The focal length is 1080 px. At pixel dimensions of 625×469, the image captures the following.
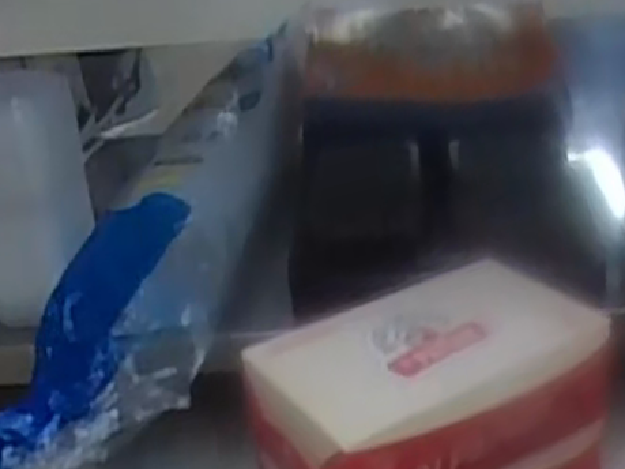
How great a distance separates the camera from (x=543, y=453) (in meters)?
0.602

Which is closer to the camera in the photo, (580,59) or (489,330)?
(489,330)

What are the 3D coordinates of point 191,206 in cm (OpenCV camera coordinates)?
(-7.9, -1.8, 70.9)

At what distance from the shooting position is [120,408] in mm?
606

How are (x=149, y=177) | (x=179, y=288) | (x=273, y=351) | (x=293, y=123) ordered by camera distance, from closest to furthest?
(x=273, y=351)
(x=179, y=288)
(x=149, y=177)
(x=293, y=123)

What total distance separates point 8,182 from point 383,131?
28.3 centimetres

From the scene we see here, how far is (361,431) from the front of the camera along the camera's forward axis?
20.69 inches

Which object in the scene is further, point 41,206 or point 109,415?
point 41,206

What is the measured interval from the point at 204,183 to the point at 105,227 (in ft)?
0.262

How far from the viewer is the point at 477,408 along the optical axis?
549mm

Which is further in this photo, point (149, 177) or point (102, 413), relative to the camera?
point (149, 177)

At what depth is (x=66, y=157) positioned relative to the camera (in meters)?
0.731

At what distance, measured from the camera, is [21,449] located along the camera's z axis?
1.953 ft

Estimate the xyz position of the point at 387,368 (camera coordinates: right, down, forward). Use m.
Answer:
(0.039, 0.070, 0.568)

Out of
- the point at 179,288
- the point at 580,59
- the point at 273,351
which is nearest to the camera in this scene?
the point at 273,351

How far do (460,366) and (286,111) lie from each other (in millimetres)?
349

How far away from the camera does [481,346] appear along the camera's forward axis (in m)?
0.578

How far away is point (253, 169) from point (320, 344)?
0.232 m

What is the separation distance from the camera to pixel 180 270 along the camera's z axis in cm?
68.1

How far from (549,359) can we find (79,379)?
0.844ft

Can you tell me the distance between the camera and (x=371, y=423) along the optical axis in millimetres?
530

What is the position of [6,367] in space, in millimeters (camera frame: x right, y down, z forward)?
(-212, 92, 761)

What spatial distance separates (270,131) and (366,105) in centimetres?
8.6
